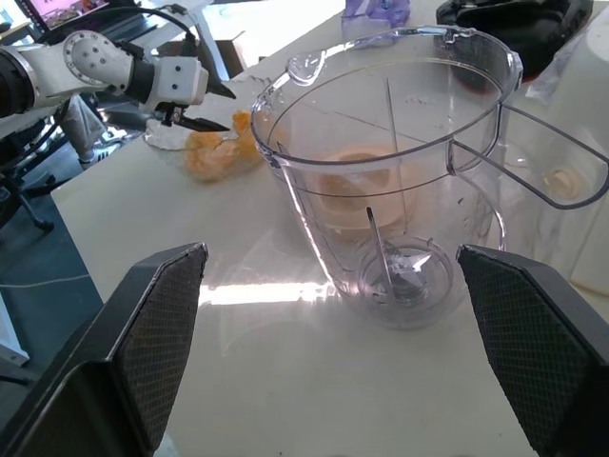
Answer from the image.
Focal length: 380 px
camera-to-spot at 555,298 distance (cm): 6.6
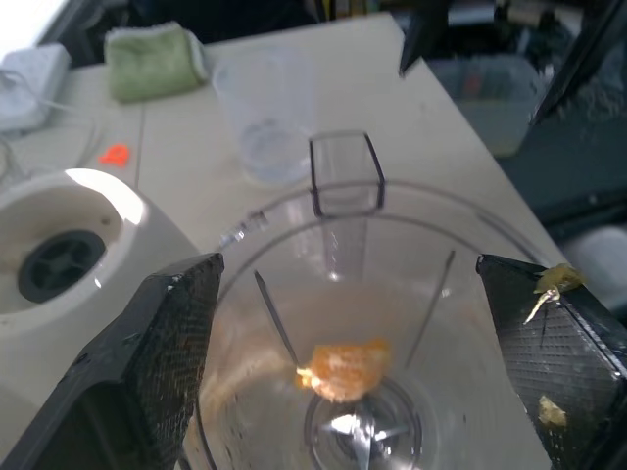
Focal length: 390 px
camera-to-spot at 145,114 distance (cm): 50.8
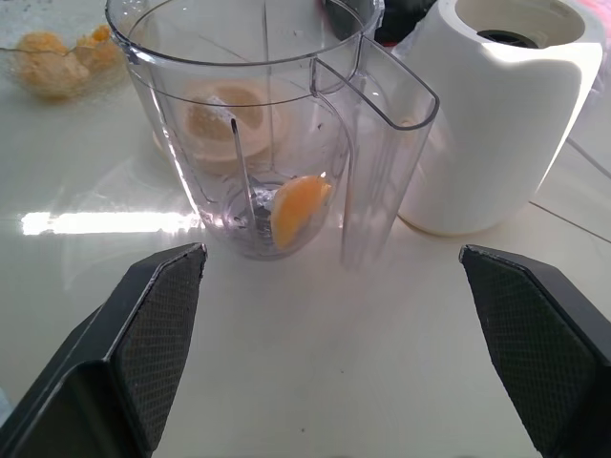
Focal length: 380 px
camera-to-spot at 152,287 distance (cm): 6.9
